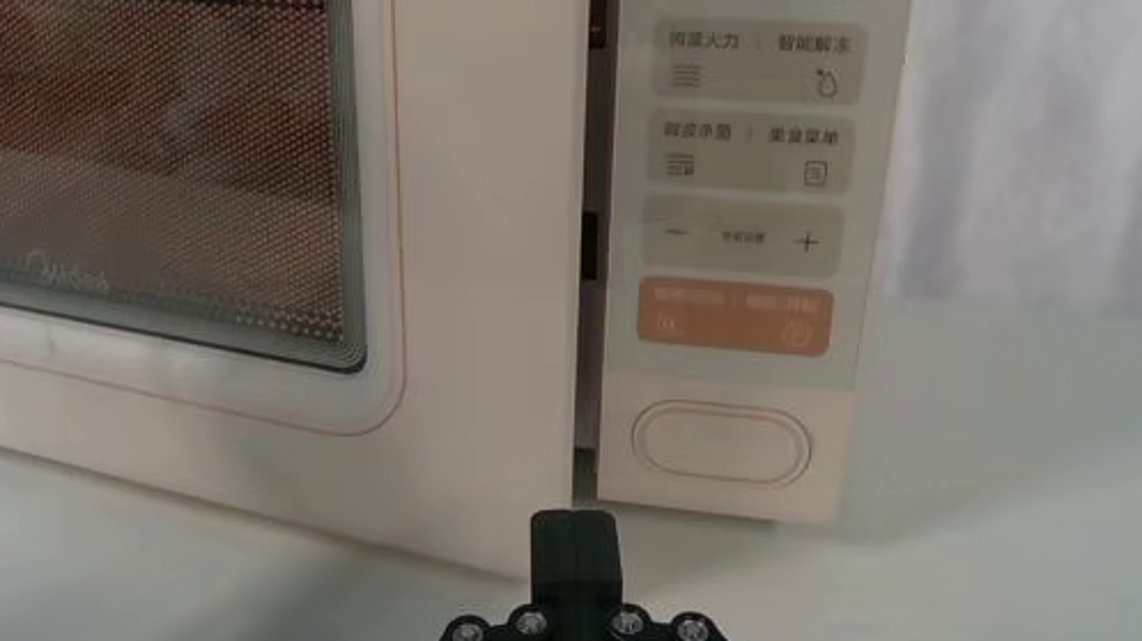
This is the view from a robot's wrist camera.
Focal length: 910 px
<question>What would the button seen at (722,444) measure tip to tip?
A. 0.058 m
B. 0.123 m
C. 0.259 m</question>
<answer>A</answer>
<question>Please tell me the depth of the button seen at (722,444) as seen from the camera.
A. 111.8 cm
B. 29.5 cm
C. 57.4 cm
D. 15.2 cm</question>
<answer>B</answer>
